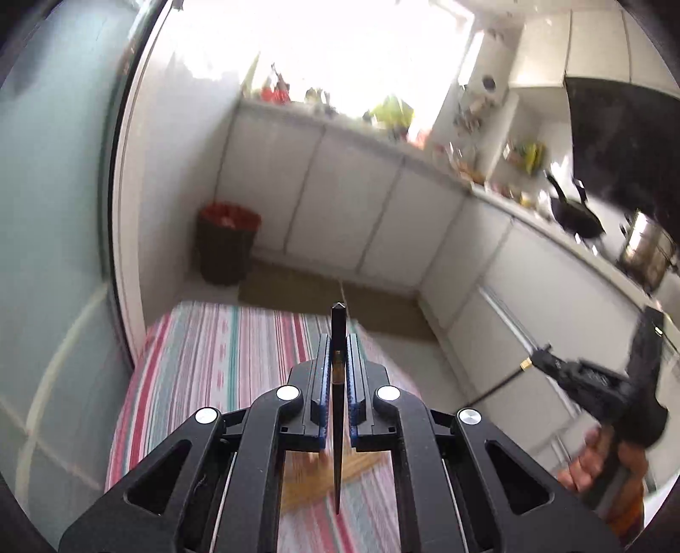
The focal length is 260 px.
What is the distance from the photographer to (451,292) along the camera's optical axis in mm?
1188

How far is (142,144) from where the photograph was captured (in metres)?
0.241

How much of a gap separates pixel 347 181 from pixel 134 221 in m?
0.951

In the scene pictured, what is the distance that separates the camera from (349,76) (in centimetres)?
128.7

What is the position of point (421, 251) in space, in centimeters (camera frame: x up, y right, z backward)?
(15.0, 43.4, -134.5)

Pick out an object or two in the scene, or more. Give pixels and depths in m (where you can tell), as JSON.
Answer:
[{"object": "black pan", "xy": [574, 213]}, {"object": "white cabinets", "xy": [340, 200], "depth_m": 1.158}, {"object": "frosted glass door panel", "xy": [47, 264]}, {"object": "dark waste bin", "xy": [228, 243], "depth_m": 0.920}, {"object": "striped tablecloth", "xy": [204, 366], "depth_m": 0.425}, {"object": "steel pot", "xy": [648, 253]}]

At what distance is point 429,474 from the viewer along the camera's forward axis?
0.048 meters

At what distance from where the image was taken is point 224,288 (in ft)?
3.346

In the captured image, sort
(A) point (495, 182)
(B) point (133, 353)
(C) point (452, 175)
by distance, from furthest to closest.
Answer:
1. (A) point (495, 182)
2. (C) point (452, 175)
3. (B) point (133, 353)

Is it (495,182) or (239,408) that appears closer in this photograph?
(239,408)

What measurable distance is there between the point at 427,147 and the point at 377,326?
48.02 inches

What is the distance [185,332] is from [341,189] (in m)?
0.899

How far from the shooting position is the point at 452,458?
0.061m

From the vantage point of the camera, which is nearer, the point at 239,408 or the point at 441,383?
the point at 239,408

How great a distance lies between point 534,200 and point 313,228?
4.273ft

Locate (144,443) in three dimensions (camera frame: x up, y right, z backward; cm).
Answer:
(-24.3, -29.1, -24.9)

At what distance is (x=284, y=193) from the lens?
1107 mm

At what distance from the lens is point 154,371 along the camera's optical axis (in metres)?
0.362
